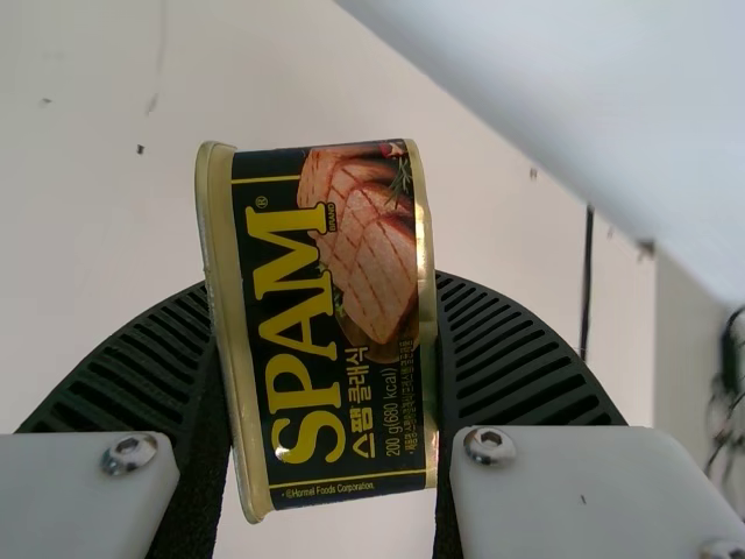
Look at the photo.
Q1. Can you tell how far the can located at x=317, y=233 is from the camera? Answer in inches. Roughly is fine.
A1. About 4 inches

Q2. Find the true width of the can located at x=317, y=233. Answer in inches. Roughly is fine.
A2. About 2 inches

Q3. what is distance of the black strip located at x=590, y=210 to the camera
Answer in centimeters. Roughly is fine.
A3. About 76 centimeters

